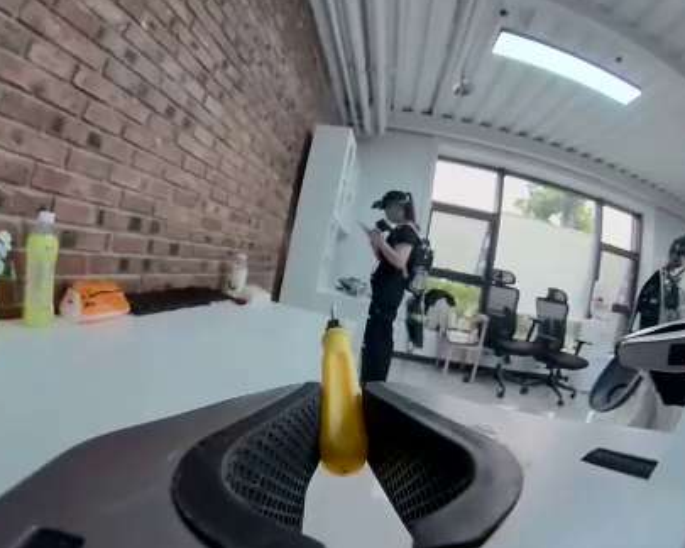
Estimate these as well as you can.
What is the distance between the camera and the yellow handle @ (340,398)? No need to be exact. about 10 cm
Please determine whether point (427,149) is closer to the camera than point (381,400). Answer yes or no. no
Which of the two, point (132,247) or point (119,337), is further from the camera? point (132,247)
